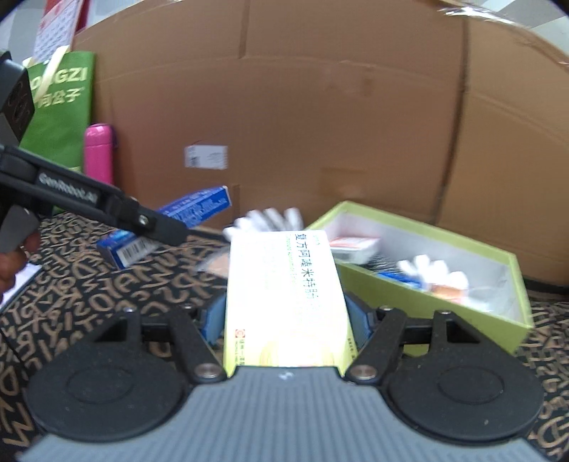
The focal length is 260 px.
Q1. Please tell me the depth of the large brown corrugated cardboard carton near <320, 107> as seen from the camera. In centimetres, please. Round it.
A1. Roughly 36 cm

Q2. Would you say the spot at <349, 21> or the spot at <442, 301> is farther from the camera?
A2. The spot at <349, 21>

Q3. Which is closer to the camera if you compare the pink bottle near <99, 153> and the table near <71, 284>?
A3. The table

